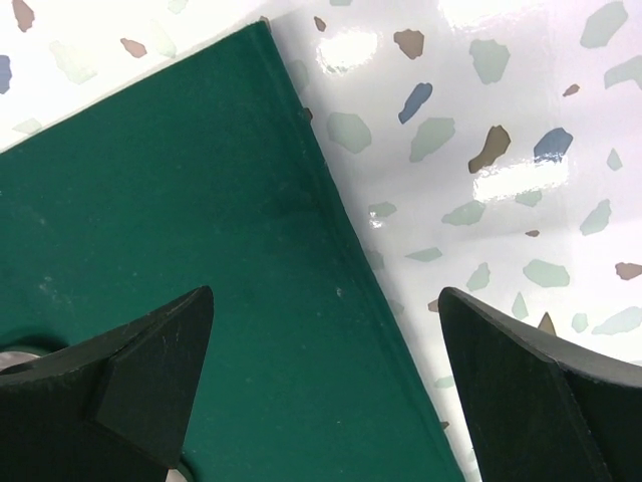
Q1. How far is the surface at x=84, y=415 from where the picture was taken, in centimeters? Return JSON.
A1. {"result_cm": 7.1}

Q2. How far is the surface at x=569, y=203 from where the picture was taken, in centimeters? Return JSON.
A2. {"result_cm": 15.4}

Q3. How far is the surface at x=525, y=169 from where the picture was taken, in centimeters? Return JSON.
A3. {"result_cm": 15.0}

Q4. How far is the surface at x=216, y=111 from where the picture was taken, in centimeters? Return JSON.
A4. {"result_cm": 15.5}

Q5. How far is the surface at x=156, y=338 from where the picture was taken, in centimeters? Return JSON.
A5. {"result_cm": 10.1}

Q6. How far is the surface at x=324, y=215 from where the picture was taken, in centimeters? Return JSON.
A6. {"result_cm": 17.1}

